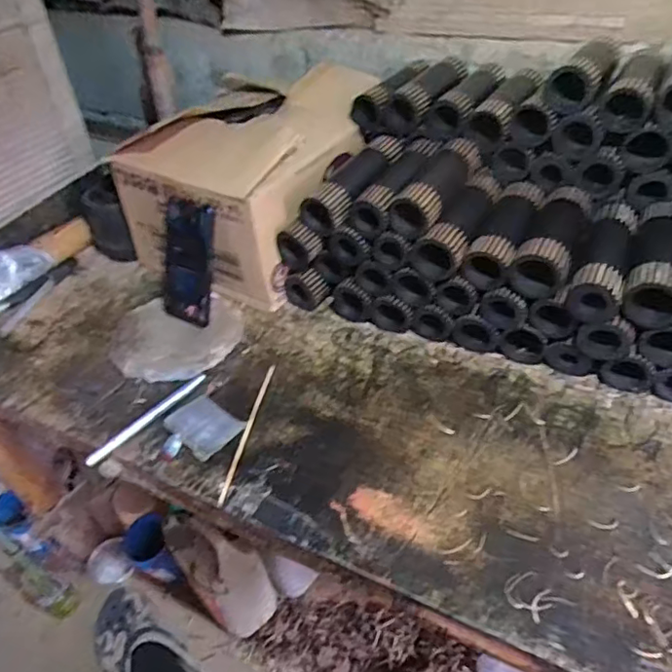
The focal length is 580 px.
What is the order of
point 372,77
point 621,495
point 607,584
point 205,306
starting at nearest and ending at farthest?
point 607,584 < point 621,495 < point 205,306 < point 372,77

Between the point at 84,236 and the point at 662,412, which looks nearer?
the point at 662,412

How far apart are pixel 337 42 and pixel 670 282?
2.211ft

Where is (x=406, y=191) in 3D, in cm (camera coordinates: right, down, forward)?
(8.1, -16.6, 66.4)

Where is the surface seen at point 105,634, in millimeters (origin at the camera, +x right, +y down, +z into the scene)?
(-380, 493, 956)

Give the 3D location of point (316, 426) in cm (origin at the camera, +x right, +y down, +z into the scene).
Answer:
(-2.3, 10.2, 65.5)

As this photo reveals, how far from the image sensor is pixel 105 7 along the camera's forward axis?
1.223m

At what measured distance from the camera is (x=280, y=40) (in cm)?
101.2

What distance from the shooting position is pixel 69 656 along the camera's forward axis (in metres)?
1.052

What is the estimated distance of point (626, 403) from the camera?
64.9cm

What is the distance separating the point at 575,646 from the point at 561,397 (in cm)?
27.7

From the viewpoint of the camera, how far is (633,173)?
2.277ft

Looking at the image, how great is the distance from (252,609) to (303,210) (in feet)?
2.169

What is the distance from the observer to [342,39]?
96.3 cm

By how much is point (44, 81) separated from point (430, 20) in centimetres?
60.5

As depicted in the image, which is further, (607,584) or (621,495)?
(621,495)

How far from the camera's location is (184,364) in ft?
2.403

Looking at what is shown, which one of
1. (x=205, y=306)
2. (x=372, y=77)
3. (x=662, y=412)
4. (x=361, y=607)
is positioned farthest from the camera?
(x=361, y=607)

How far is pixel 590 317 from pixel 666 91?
26.6 centimetres

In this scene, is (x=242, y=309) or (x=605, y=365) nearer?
(x=605, y=365)

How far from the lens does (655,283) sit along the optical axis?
1.877 ft

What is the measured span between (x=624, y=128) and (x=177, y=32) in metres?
0.797

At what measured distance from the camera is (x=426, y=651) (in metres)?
0.929
